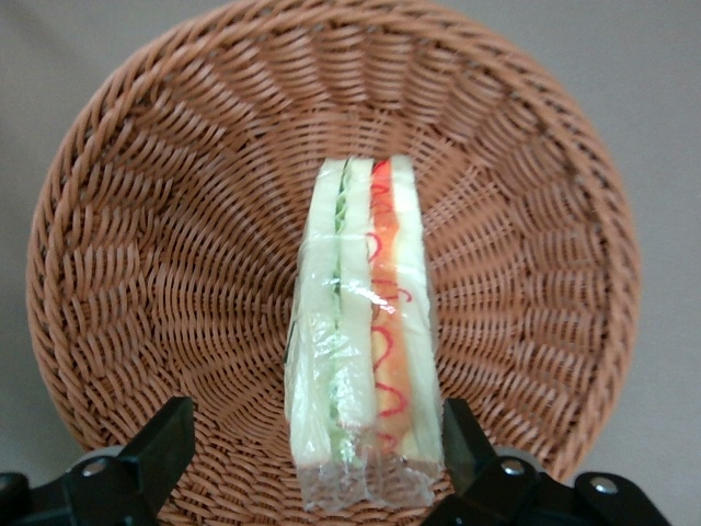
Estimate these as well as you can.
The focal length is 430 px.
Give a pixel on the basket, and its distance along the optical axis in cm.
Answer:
<144, 275>, 24.3 centimeters
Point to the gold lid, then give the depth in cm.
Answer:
Not in frame
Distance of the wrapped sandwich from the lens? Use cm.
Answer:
15.3
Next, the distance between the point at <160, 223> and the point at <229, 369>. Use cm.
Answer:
9.5
